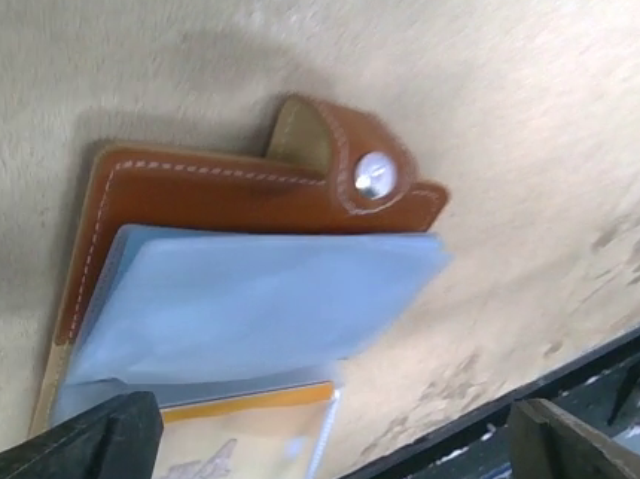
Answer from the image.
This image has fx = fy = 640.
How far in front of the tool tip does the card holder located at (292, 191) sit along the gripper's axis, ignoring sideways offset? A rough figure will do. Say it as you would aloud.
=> Four centimetres.
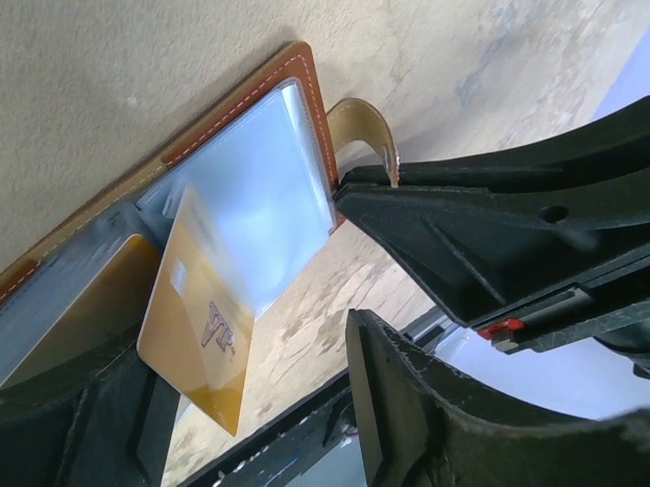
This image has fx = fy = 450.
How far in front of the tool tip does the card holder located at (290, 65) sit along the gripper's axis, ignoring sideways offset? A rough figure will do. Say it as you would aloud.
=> Six centimetres.
